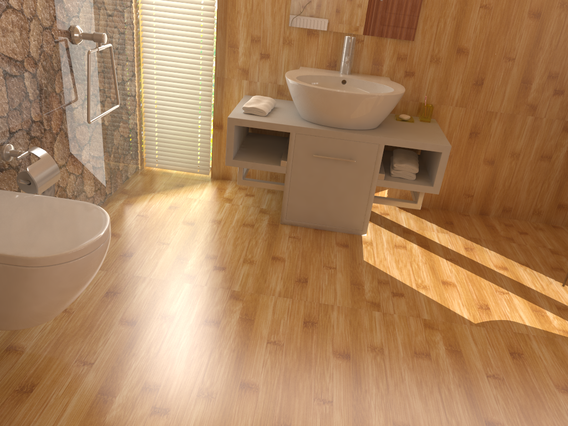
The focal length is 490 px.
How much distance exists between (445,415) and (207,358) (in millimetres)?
844

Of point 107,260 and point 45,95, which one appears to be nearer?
point 45,95

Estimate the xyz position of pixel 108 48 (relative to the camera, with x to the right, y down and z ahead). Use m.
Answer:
(-0.89, -0.83, 2.49)

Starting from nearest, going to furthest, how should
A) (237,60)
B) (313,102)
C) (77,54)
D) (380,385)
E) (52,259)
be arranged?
(52,259)
(380,385)
(77,54)
(313,102)
(237,60)

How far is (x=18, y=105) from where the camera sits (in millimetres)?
1820

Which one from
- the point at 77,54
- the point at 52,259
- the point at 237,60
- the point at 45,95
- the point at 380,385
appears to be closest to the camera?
the point at 52,259

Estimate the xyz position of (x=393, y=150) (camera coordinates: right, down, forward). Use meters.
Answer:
(0.67, -0.38, 3.00)

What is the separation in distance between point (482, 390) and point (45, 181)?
1.76m

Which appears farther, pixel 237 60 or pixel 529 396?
pixel 237 60

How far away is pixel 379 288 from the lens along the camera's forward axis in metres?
2.28

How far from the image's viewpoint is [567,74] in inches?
107

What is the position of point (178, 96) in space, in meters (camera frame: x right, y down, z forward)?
(-0.64, -0.71, 3.00)

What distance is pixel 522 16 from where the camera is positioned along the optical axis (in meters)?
2.60

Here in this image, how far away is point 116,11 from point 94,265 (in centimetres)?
159

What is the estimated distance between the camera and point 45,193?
183cm

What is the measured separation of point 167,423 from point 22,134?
3.92ft

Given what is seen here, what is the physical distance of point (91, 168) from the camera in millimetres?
2483

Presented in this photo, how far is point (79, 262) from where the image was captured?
143cm

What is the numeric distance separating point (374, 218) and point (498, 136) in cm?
87

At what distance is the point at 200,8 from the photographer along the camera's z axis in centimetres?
276

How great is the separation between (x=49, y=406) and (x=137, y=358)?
0.31 meters

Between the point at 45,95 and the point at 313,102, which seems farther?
the point at 313,102

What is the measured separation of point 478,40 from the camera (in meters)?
2.68
